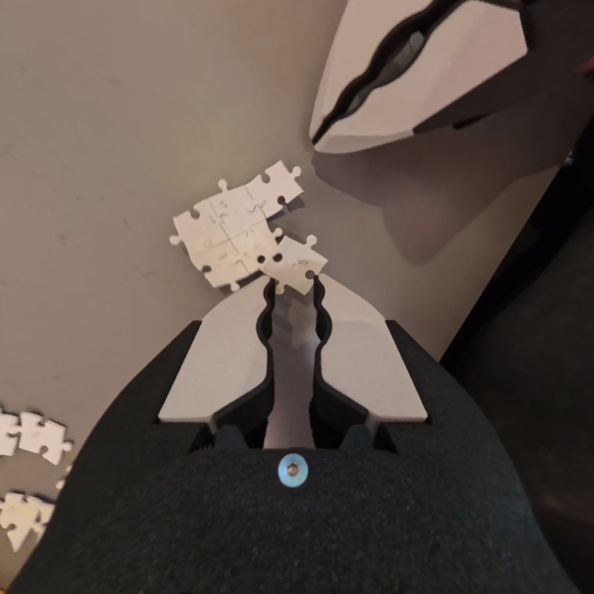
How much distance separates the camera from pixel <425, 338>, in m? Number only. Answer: 0.193
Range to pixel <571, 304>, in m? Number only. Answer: 0.148
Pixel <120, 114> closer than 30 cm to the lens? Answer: yes
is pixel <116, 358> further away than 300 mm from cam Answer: no
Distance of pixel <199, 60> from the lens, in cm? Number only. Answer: 15.4
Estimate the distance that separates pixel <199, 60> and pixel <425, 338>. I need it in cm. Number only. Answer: 24.3
